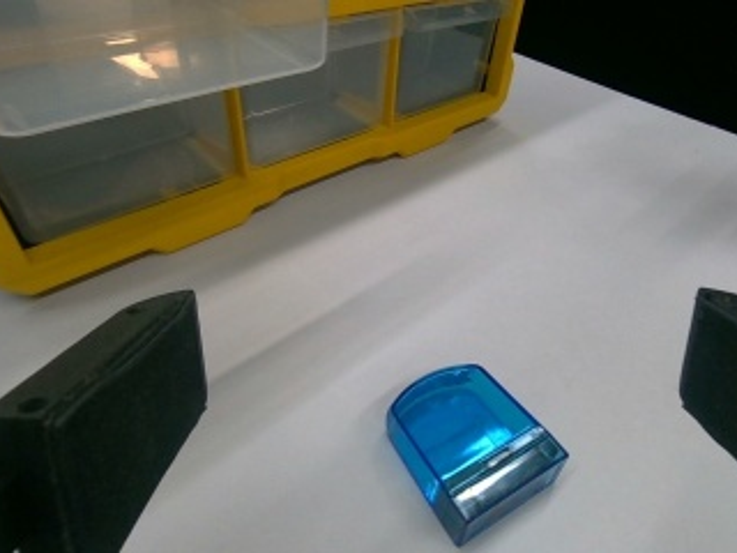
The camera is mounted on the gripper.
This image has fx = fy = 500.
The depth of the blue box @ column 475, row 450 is 186 mm.
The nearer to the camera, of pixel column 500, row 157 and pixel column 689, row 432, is pixel column 689, row 432.
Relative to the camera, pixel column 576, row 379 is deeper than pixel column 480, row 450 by 51 mm.
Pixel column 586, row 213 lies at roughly 345 mm from the camera.
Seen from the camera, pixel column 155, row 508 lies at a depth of 184 mm.
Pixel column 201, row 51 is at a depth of 164 mm.
